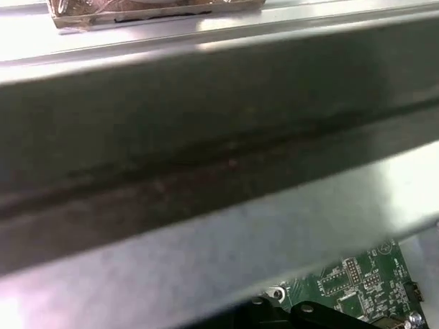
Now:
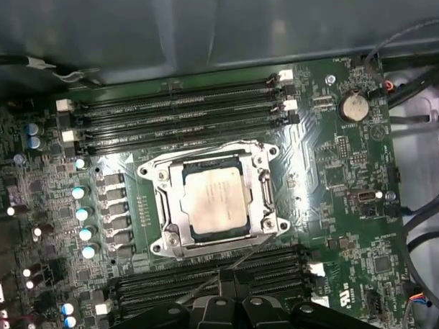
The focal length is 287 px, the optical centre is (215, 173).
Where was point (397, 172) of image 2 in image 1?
[416, 289]
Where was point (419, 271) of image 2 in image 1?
out of view
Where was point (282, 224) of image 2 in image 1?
out of view
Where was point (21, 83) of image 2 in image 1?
out of view
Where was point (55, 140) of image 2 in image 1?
out of view
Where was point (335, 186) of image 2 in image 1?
hidden
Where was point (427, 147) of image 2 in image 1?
[431, 246]
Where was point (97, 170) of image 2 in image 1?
out of view
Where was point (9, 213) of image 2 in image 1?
out of view
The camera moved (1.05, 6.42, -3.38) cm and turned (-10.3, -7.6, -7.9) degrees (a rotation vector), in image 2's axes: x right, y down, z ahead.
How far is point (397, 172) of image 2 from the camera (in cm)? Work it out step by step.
In image 1: (416, 289)
Lens distortion: small
Corrected for the turn = (416, 289) rotated by (10.3, 7.6, 7.9) degrees = (447, 271)
Parallax in y = 271 - 172 = 99 px
Pixels from centre = 271 - 173 = 98 px
Depth = (focal length * move down - pixels from centre * move ahead) / parallax = (287 * 6.42 - 98 * (-3.38)) / 99 = (1842.54 - (-331.24)) / 99 = 2173.78 / 99 = 22.0 cm
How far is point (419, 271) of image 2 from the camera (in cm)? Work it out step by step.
In image 1: out of view, so can't triangulate
Depth ~ 23.8 cm
